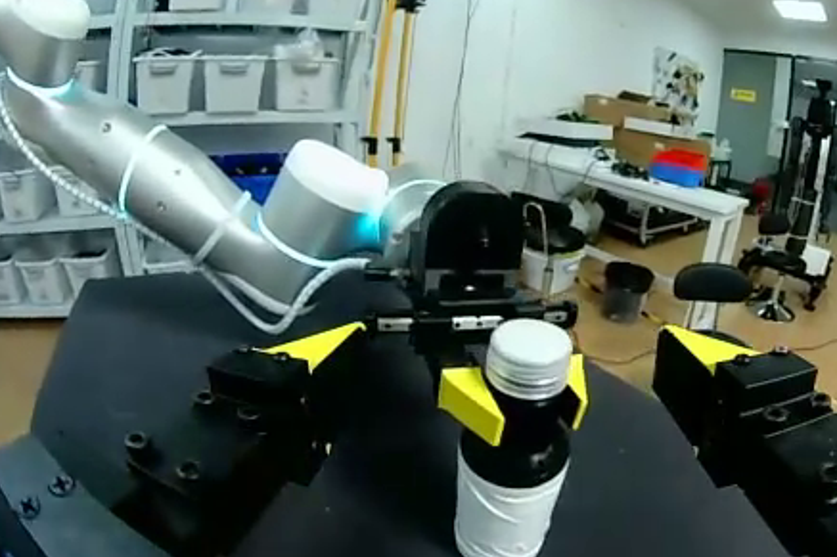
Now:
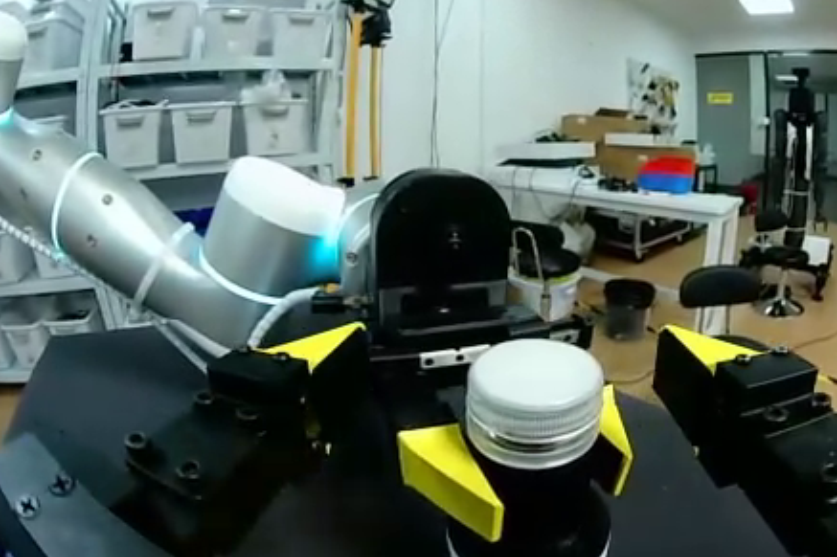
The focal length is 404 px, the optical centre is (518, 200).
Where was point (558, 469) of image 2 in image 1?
[539, 401]
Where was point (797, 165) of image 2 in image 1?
[808, 174]
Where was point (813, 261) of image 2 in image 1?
[810, 270]
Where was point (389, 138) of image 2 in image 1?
[414, 102]
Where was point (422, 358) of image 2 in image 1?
[453, 322]
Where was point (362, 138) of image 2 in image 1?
[389, 100]
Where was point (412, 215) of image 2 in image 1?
[456, 219]
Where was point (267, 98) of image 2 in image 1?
[300, 56]
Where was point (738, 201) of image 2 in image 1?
[743, 203]
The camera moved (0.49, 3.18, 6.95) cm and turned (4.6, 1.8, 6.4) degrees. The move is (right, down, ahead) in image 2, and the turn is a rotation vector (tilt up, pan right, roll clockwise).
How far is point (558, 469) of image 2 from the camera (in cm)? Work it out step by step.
In image 1: (539, 401)
Lens distortion: too large to triangulate
Depth ≈ 9.5 cm
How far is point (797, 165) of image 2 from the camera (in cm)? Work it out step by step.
In image 1: (808, 174)
Lens distortion: too large to triangulate
Depth ≈ 229.0 cm
